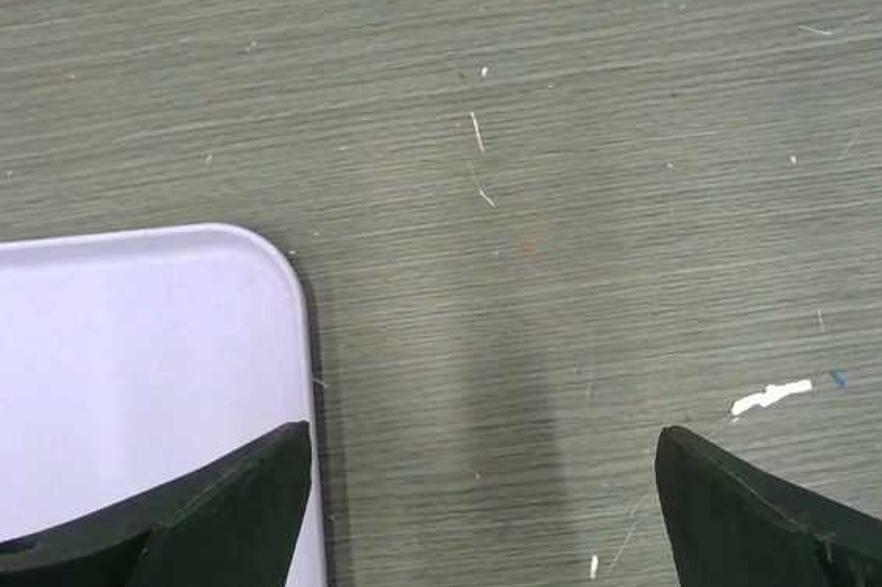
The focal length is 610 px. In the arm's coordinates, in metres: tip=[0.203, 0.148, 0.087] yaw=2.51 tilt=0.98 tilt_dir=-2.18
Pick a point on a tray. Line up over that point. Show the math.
Tray: pixel (153, 344)
Spot straight below the gripper: (493, 436)
Offset right in the picture ≈ -0.129 m
Offset up in the picture ≈ 0.036 m
Picture right, in the arm's axes = (cos(yaw), sin(yaw)) = (cos(2.51), sin(2.51)) = (-0.807, 0.590)
Picture up, in the arm's axes = (-sin(yaw), cos(yaw)) = (-0.590, -0.807)
Move = offset right · picture right + offset up · picture up = -0.129 · (-0.807, 0.590) + 0.036 · (-0.590, -0.807) = (0.083, -0.105) m
Goal = tip + move = (0.203, 0.148) + (0.083, -0.105) = (0.286, 0.043) m
Length of the move = √(0.083² + (-0.105)²) = 0.134 m
Lined up to begin with (within 0.02 m)? 0.134 ≥ 0.02, so no
